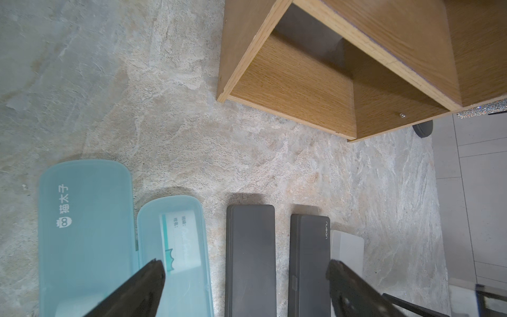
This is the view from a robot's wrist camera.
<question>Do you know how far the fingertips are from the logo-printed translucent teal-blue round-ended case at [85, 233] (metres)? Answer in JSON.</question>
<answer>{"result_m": 0.174}</answer>
